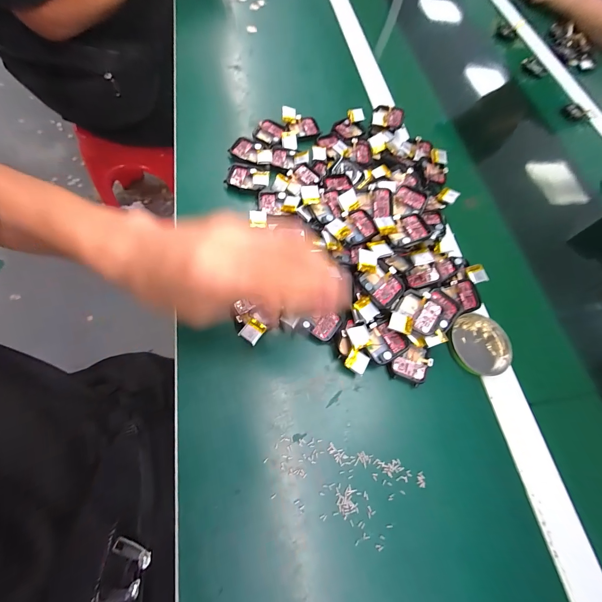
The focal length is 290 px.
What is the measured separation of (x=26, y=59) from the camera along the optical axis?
0.489m

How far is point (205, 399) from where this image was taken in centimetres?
26.3

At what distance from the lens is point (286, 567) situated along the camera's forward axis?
0.709 ft

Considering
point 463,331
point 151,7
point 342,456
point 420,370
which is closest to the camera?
point 342,456

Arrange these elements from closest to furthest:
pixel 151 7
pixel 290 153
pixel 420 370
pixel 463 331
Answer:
1. pixel 420 370
2. pixel 463 331
3. pixel 290 153
4. pixel 151 7

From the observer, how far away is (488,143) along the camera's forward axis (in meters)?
1.129

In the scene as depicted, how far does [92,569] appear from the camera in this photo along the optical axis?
0.277 meters

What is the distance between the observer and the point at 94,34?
1.659ft

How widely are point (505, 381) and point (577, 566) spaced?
0.152m

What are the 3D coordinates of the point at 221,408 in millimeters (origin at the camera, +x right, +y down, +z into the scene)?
(-72, 98, 261)

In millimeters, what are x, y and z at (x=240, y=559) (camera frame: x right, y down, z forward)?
(-45, 194, 215)

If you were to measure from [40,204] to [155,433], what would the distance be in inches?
10.31

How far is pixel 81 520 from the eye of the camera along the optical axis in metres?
0.291

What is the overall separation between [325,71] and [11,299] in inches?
45.76

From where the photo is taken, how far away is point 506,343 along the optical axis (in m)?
0.311

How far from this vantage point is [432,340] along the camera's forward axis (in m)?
0.282

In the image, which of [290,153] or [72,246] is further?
[290,153]

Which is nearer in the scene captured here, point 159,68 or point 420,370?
point 420,370

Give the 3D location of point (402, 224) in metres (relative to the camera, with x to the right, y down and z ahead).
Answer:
(0.107, -0.080, 0.301)

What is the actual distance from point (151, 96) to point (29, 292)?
812 millimetres

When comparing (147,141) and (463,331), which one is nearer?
(463,331)

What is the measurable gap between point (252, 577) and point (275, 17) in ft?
2.563

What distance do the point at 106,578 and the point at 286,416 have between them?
0.231 meters
